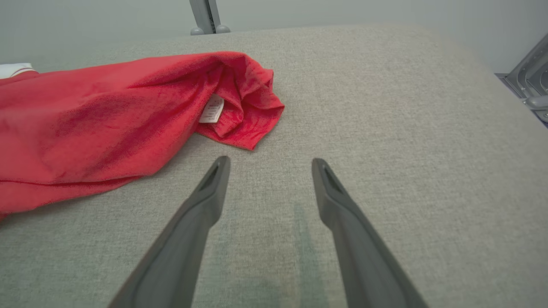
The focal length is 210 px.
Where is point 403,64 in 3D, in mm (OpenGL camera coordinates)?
(155, 103, -245)

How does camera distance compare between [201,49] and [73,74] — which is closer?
[73,74]

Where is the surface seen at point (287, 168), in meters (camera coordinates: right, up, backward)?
(0.012, -0.014, -0.168)

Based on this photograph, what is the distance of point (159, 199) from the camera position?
0.513 feet

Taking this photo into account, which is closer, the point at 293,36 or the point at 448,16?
the point at 293,36

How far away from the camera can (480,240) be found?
0.139m

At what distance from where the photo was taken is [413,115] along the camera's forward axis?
0.652ft

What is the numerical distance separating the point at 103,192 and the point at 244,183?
0.111m

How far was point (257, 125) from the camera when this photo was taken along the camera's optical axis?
0.600 ft

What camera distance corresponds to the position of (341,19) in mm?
555

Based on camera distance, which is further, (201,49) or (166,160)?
(201,49)

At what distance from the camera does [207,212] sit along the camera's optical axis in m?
0.079

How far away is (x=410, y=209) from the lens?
15.1cm

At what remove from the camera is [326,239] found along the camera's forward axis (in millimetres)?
141

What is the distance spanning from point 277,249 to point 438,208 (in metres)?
0.122

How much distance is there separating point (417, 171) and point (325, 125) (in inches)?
3.30

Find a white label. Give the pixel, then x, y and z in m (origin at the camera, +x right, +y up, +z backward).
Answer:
(212, 108), at (-0.050, 0.035, -0.174)

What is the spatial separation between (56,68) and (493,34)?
3.325 ft
